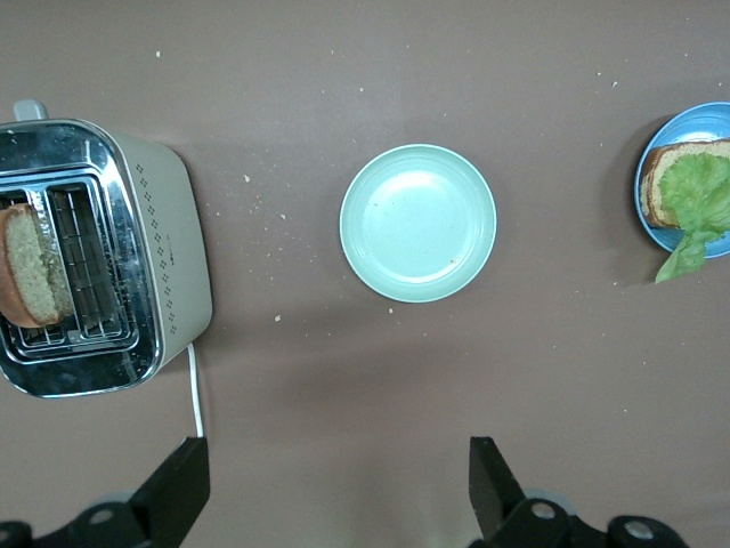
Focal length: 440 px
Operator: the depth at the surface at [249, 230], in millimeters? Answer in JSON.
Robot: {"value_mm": 568}
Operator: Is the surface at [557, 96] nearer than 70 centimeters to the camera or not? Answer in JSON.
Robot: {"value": true}
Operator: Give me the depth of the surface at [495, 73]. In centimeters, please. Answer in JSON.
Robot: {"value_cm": 55.1}
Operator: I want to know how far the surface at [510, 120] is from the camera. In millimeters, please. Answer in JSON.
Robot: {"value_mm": 562}
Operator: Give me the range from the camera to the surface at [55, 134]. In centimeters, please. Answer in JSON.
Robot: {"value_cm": 36.7}
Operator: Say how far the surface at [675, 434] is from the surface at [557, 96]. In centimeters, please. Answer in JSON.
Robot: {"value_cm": 51.9}
